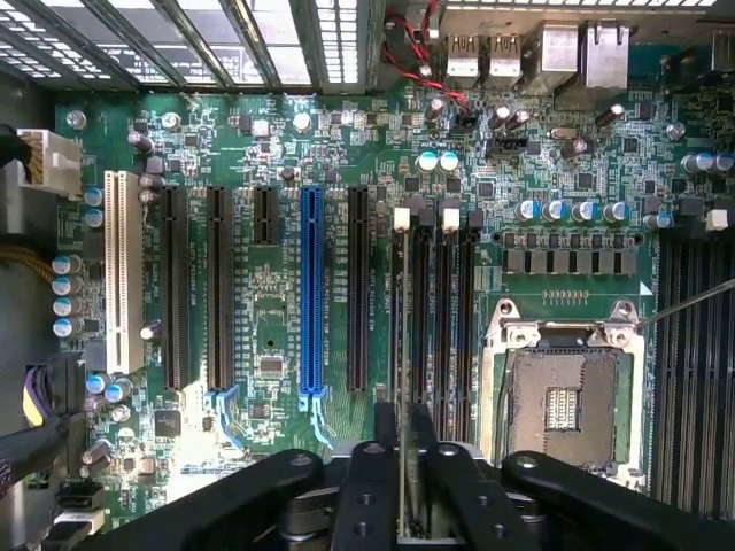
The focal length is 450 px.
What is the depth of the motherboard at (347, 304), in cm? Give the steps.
Physical span ≈ 26.9 cm
Opposite edges: (57, 312), (655, 297)
Apparent span = sqrt((655 - 57)^2 + (312 - 297)^2) = 598 px
Depth = focal length * physical span / apparent span = 450 * 26.9 / 598 = 20.2 cm
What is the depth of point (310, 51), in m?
0.160
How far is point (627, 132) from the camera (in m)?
0.205
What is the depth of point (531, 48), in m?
0.184
